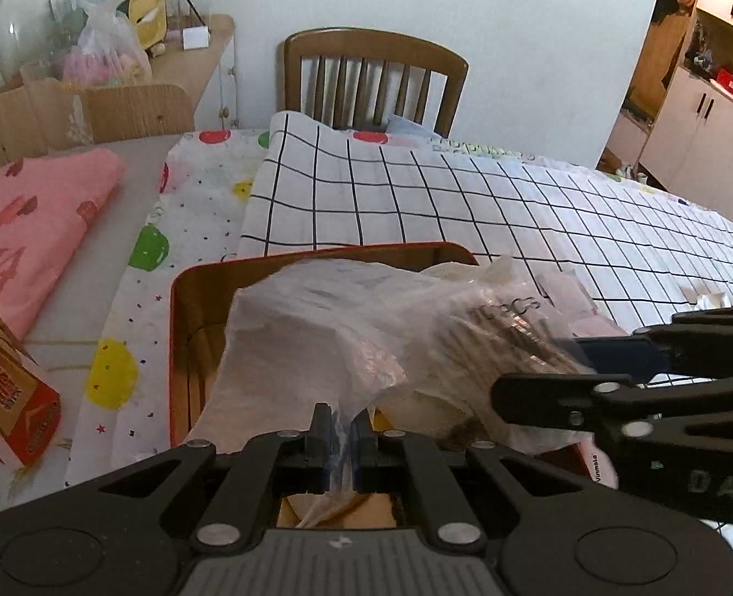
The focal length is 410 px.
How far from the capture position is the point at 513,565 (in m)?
0.049

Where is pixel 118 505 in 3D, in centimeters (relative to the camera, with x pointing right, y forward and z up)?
(-4.4, 5.7, -3.7)

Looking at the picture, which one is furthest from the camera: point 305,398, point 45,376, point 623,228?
point 623,228

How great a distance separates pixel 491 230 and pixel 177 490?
1.211ft

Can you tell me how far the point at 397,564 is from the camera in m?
0.051

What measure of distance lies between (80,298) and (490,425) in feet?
0.973

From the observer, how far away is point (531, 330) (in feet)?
0.517

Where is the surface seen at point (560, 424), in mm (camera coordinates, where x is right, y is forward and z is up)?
(65, 121, -41)

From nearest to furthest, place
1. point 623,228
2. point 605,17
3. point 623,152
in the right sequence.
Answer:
point 623,228 → point 605,17 → point 623,152

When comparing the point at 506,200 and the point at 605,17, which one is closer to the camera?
the point at 506,200

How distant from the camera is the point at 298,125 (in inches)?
16.07

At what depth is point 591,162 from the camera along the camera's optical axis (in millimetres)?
1342

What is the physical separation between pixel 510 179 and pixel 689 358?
376 mm

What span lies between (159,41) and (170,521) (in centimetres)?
90.8

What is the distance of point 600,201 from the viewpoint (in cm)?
47.8

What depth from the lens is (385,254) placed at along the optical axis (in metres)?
0.250

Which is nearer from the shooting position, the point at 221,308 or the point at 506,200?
the point at 221,308

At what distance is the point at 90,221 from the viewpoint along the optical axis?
304 millimetres

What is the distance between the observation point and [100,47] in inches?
15.36

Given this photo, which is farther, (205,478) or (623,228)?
(623,228)

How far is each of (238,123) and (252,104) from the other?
0.214ft

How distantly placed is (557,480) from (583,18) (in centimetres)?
138.5

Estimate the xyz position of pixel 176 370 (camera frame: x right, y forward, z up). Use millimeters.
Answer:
(-90, 178, -34)
